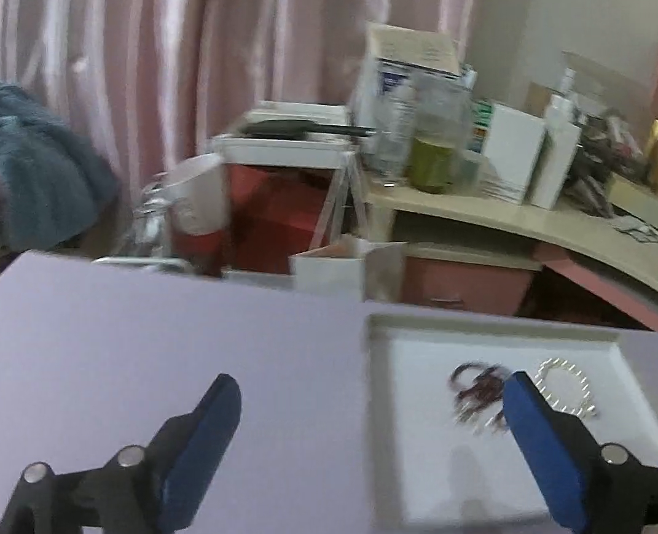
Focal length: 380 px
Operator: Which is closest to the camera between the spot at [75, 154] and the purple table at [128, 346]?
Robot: purple table at [128, 346]
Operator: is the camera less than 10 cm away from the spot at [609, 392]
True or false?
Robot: False
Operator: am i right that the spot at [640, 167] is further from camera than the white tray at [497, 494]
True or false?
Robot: True
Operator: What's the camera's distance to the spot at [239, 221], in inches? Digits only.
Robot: 25.6
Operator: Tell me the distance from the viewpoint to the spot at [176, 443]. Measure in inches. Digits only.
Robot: 3.0
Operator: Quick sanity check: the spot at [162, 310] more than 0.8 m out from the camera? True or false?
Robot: False
